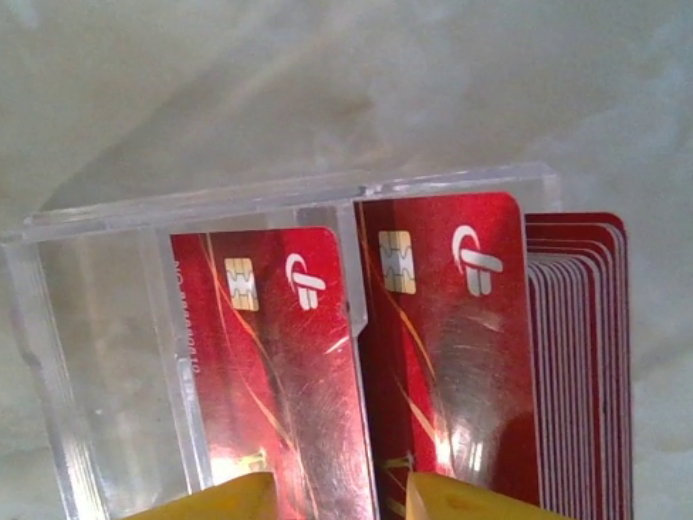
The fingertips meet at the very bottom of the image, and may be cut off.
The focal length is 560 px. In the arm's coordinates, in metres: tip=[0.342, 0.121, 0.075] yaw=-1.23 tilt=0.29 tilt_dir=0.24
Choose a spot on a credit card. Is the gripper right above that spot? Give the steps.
Credit card: at (283, 397)
Going straight down, the gripper lands at: (340, 466)
Error right in the picture ≈ -0.011 m
Error up in the picture ≈ 0.010 m
Picture right, in the arm's axes = (cos(yaw), sin(yaw)) = (cos(-1.23), sin(-1.23)) = (0.334, -0.942)
Picture up, in the arm's axes = (-sin(yaw), cos(yaw)) = (0.942, 0.334)
Move = error right * picture right + error up * picture up = -0.011 * (0.334, -0.942) + 0.010 * (0.942, 0.334) = (0.006, 0.014) m
New position = tip + move = (0.342, 0.121) + (0.006, 0.014) = (0.348, 0.135) m
Distance to move = sqrt(0.006^2 + 0.014^2) = 0.015 m
Lined up (within 0.02 m)? 0.015 < 0.02, so yes
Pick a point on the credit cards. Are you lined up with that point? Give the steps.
Credit cards: at (448, 354)
Going straight down, the gripper lands at: (340, 466)
Error right in the picture ≈ 0.019 m
Error up in the picture ≈ 0.023 m
Picture right, in the arm's axes = (cos(yaw), sin(yaw)) = (cos(-1.23), sin(-1.23)) = (0.334, -0.942)
Picture up, in the arm's axes = (-sin(yaw), cos(yaw)) = (0.942, 0.334)
Move = error right * picture right + error up * picture up = 0.019 * (0.334, -0.942) + 0.023 * (0.942, 0.334) = (0.028, -0.010) m
New position = tip + move = (0.342, 0.121) + (0.028, -0.010) = (0.370, 0.111) m
Distance to move = sqrt(0.028^2 + (-0.010)^2) = 0.030 m
Lined up (within 0.02 m)? 0.030 >= 0.02, so no
